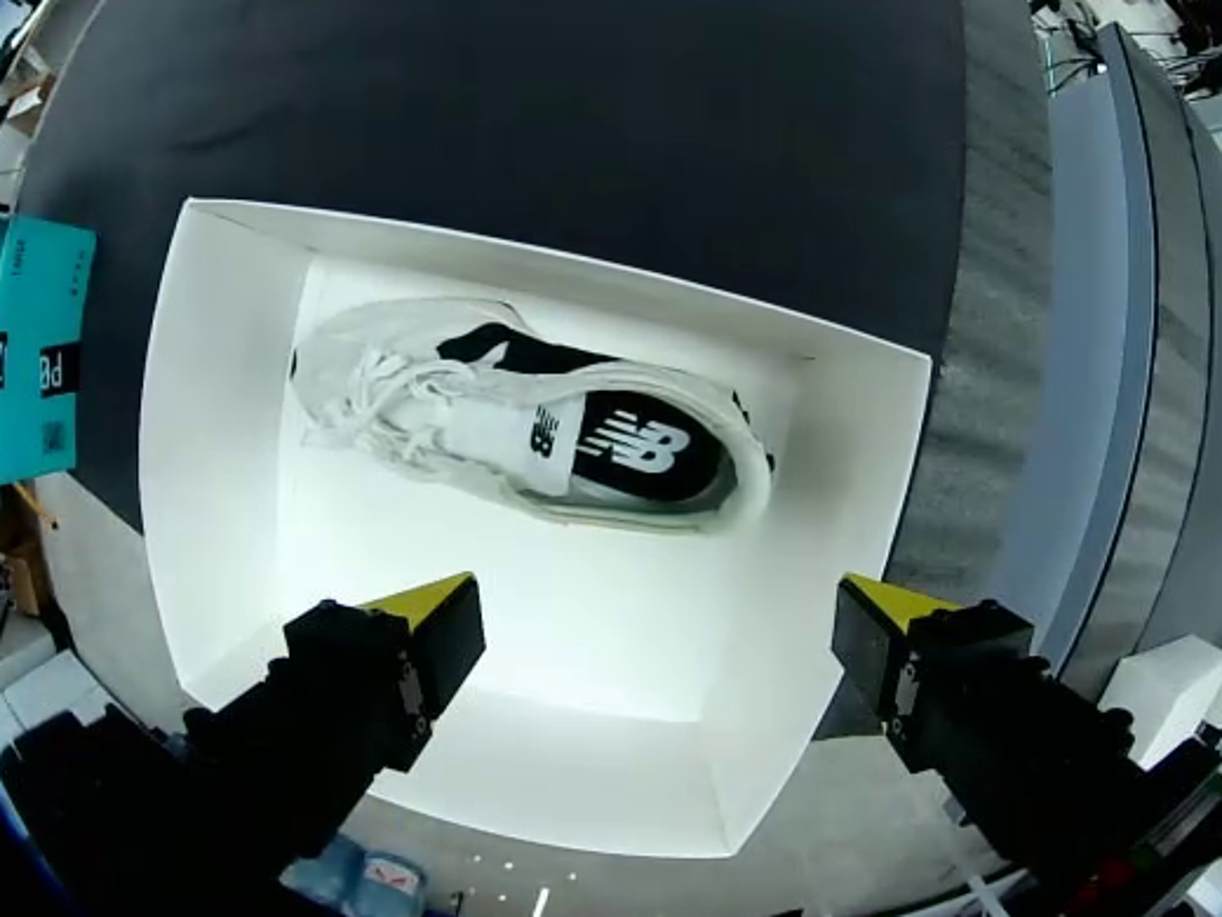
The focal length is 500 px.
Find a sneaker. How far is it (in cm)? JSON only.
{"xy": [558, 431], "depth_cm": 22.4}
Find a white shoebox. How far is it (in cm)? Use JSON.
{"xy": [647, 694], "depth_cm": 33.1}
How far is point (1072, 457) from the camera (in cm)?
42.3
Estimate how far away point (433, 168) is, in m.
0.30
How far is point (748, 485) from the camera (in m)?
0.22
